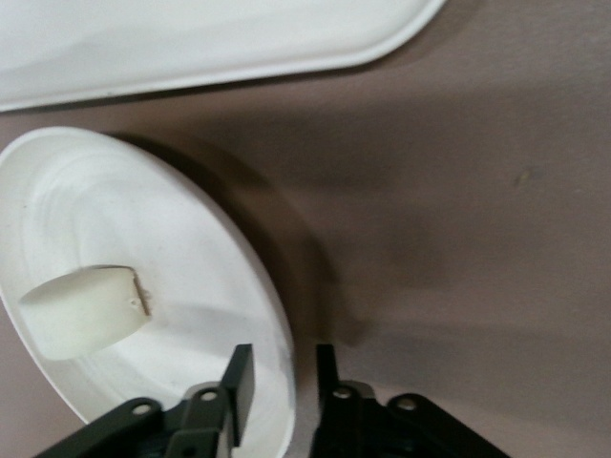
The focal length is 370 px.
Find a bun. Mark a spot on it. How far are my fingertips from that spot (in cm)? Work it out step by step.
Where the fingertips would meet: at (283, 364), depth ≈ 16.4 cm
Bun: at (86, 310), depth ≈ 17.9 cm
Forward = object depth - fingertip depth = 17.9 - 16.4 = 1.5 cm
Right of the fingertips ≈ -9.7 cm
Down from the fingertips ≈ -2.1 cm
Total distance = √(forward² + right² + down²) = √(1.5² + (-9.7)² + (-2.1)²) = 10.0 cm
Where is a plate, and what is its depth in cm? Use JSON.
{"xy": [114, 211], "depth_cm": 18.7}
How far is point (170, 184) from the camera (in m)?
0.155
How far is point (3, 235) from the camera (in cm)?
20.7
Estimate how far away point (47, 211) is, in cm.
20.1
